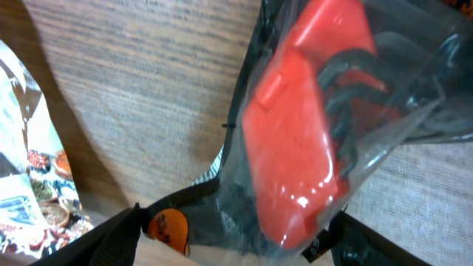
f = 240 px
Specify the displacement of the fingertips to the packet near (45,222), resolved along the gripper's left-right, up-down and forward-back axes.
left: 10.1 cm; down: 2.5 cm; forward: 2.3 cm
